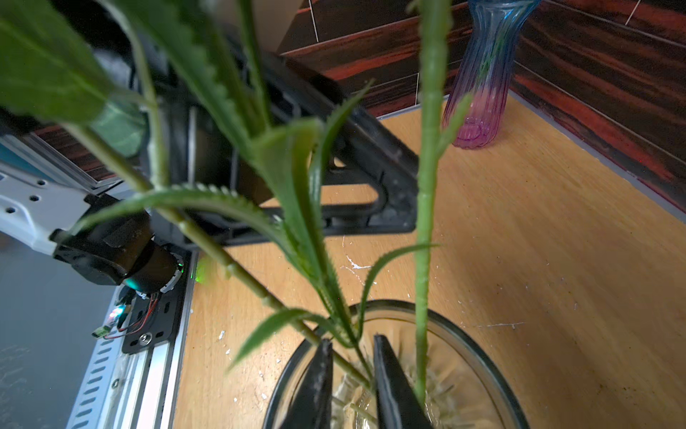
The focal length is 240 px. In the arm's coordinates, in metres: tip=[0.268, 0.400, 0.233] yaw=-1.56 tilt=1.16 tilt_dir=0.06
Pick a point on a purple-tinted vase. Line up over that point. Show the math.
Purple-tinted vase: pixel (498, 16)
Where the gripper would land: (372, 398)
Error right in the image ≈ 0.204 m
Error up in the image ≈ 0.381 m
Image right, in the arm's axes = (cos(yaw), sin(yaw)) = (cos(-1.56), sin(-1.56)) = (0.011, -1.000)
Image up, in the arm's axes = (-sin(yaw), cos(yaw)) = (1.000, 0.011)
Move = error right * image right + error up * image up = 0.204 * (0.011, -1.000) + 0.381 * (1.000, 0.011) = (0.383, -0.200) m
New position = tip + move = (0.268, 0.400) + (0.383, -0.200) = (0.651, 0.200) m
Length of the move = sqrt(0.383^2 + (-0.200)^2) = 0.432 m
Lined up before moving (within 0.02 m)? 0.432 >= 0.02, so no
